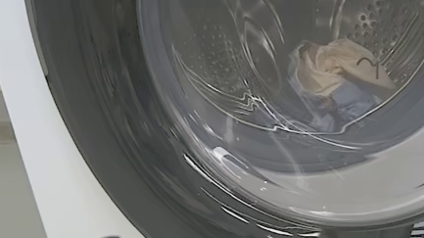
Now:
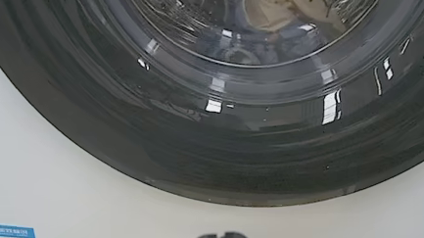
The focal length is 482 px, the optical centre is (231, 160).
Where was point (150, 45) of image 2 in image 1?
[218, 126]
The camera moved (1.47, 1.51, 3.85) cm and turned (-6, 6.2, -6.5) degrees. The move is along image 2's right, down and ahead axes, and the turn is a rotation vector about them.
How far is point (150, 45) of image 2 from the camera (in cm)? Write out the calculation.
In image 1: (218, 126)
Lens distortion: small
Corrected for the turn = (218, 126) rotated by (6, -6.2, 6.5) degrees = (172, 70)
Parallax in y = 70 - 45 = 25 px
Pixels from centre = 70 - 160 = -90 px
Depth = (focal length × move down - pixels from centre × move ahead) / parallax = (482 × 1.51 - (-90) × 3.85) / 25 = (727.82 - (-346.5)) / 25 = 1074.32 / 25 = 43.0 cm
